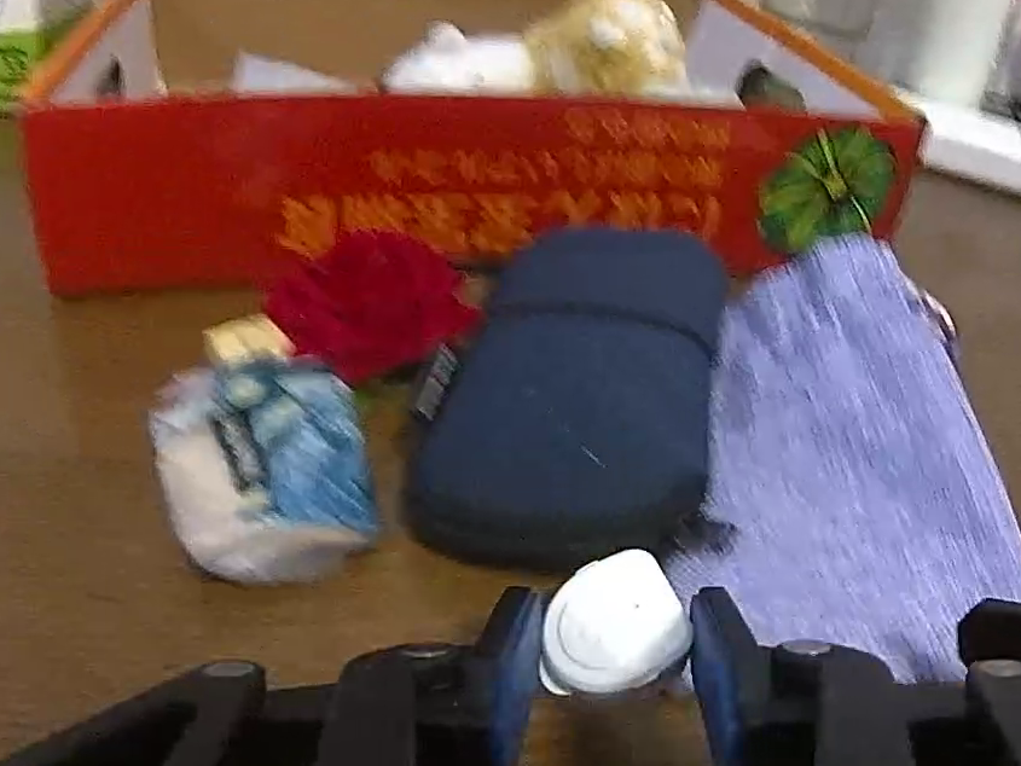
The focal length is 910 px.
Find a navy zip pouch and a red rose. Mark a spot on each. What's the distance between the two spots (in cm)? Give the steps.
Navy zip pouch: at (568, 402), depth ≈ 21.5 cm
Red rose: at (375, 303), depth ≈ 24.5 cm
Difference in the image plane ≈ 6.2 cm
Depth difference = 24.5 - 21.5 = 3.0 cm
Straight-line distance = √(difference in the image plane² + depth difference²) = √(6.2² + 3.0²) = 6.9 cm
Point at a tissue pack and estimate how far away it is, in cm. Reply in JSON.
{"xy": [264, 468], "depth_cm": 19.8}
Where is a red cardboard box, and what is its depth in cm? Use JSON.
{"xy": [457, 196], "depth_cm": 29.1}
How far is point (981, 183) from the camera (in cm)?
50.3
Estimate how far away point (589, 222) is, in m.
0.313
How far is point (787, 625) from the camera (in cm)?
19.7
